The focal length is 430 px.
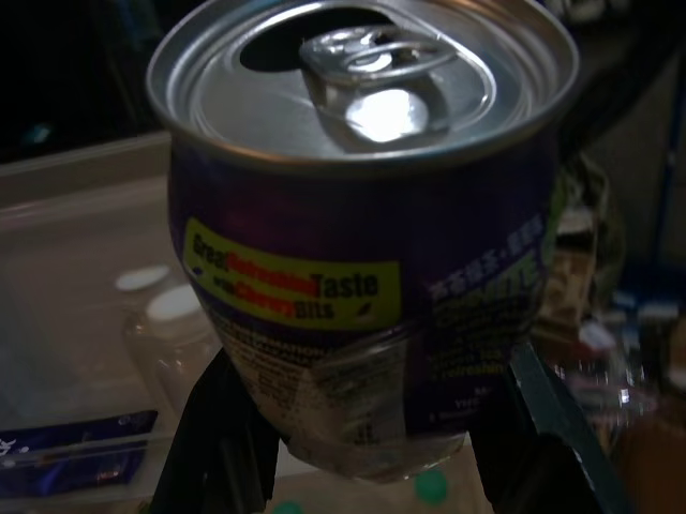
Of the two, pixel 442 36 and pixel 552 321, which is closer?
pixel 442 36

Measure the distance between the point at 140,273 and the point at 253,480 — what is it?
0.779ft

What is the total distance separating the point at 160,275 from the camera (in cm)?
26.4

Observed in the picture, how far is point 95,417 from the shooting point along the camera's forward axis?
1.015 ft

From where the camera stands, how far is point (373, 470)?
7.2 cm

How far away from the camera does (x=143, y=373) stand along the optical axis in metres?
0.245

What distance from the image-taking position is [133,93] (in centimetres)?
52.2

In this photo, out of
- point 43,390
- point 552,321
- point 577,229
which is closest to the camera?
point 43,390

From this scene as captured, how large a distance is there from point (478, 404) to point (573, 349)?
2.147ft

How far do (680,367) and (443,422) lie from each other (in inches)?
29.89

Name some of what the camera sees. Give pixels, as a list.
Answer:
- purple can [366, 235]

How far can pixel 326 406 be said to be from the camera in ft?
0.199

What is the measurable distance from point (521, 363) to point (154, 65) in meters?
0.072

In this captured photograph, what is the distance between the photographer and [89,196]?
25.2cm

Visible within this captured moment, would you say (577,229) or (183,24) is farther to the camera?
(577,229)

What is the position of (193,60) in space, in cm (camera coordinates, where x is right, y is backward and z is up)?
(-2.3, -6.4, 3.0)

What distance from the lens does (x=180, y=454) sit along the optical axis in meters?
0.061

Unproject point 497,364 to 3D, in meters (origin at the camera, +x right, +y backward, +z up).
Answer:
(0.023, -0.064, -0.017)
